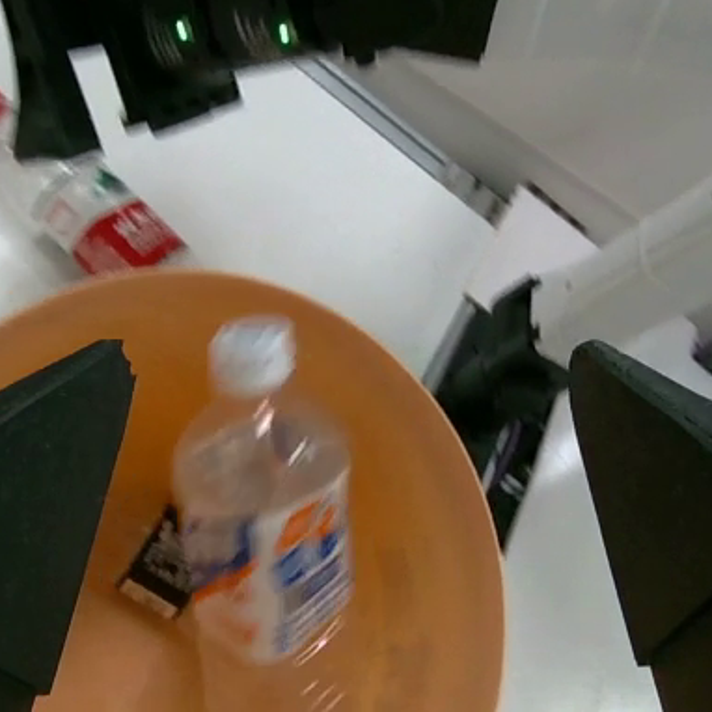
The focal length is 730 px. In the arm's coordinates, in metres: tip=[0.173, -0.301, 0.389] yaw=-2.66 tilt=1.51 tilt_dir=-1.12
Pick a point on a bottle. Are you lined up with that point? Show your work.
Bottle: at (75, 200)
Going straight down, the gripper lands at: (74, 636)
Gap right in the picture ~ -0.065 m
Gap up in the picture ~ 0.257 m
Picture right, in the arm's axes = (cos(yaw), sin(yaw)) = (cos(-2.66), sin(-2.66)) = (-0.886, -0.463)
Picture up, in the arm's axes = (-sin(yaw), cos(yaw)) = (0.463, -0.886)
Move = gap right * picture right + gap up * picture up = -0.065 * (-0.886, -0.463) + 0.257 * (0.463, -0.886) = (0.177, -0.198) m
Target = tip + move = (0.173, -0.301) + (0.177, -0.198) = (0.350, -0.499) m
Distance to move = sqrt(0.177**2 + (-0.198)**2) = 0.266 m
Lined up (within 0.02 m)? 0.266 >= 0.02, so no
